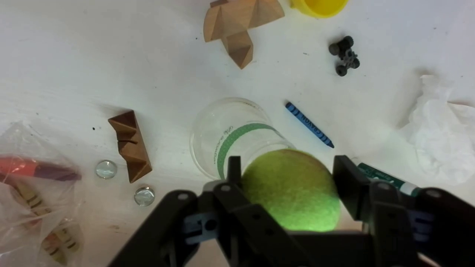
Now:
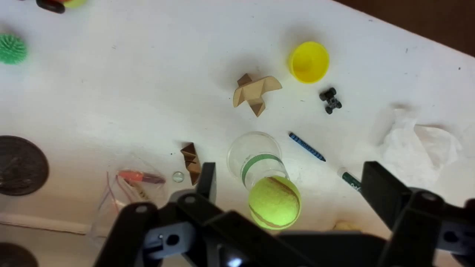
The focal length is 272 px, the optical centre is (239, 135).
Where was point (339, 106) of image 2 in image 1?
[356, 64]
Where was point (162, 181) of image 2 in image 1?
[75, 176]
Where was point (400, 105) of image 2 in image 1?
[427, 72]
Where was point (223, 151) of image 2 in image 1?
[184, 128]
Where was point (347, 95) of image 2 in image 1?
[365, 51]
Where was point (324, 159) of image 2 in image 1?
[332, 145]
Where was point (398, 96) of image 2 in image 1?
[425, 60]
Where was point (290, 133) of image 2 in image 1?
[287, 103]
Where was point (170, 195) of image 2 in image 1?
[92, 203]
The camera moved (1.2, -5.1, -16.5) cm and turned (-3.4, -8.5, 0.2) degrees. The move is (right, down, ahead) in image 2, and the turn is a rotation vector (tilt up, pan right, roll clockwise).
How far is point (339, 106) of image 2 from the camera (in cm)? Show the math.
Same point in image 1: (356, 64)
Lens distortion: small
With the camera's turn undone = (356, 64) rotated by (3.4, 8.5, -0.2) degrees = (410, 39)
Disparity in x = 410 − 339 = 71 px
Pixels from centre = 410 − 239 = 171 px
Depth = (focal length × move right − pixels from centre × move ahead) ÷ disparity = (272 × 1.2 − 171 × (-16.5)) ÷ 71 = (326.4 − (-2821.5)) ÷ 71 = 3147.9 ÷ 71 = 44.3 cm
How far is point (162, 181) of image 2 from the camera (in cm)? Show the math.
Same point in image 1: (75, 176)
Lens distortion: small
With the camera's turn undone = (75, 176) rotated by (3.4, 8.5, -0.2) degrees = (127, 158)
Disparity in x = 127 − 162 = -35 px
Pixels from centre = 127 − 239 = -112 px
Depth = (focal length × move right − pixels from centre × move ahead) ÷ disparity = (272 × 1.2 − (-112) × (-16.5)) ÷ (-35) = (326.4 − 1848) ÷ (-35) = -1521.6 ÷ (-35) = 43.5 cm
